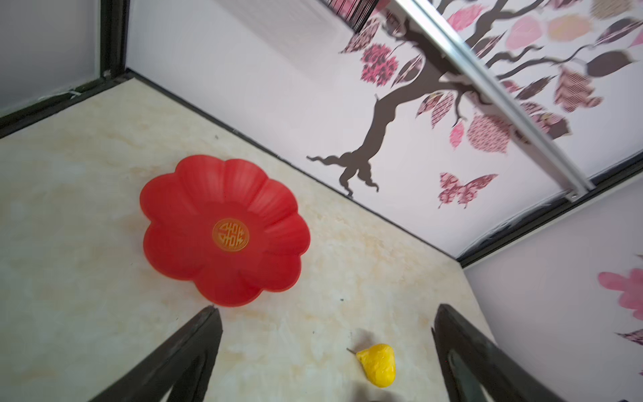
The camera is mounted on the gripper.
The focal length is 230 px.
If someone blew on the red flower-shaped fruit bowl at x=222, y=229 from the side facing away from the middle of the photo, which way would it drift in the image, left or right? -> Right
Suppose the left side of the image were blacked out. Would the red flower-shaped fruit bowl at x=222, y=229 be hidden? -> Yes
